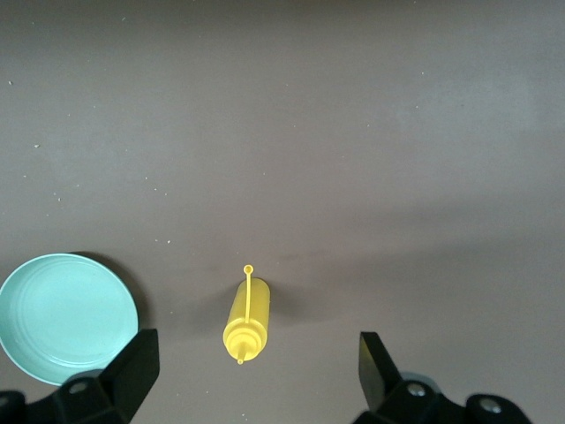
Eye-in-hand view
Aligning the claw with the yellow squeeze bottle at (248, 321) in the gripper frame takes 2.6 centimetres to the left and 7.8 centimetres down.
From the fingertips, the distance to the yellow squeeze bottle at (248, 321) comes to 20.7 centimetres.
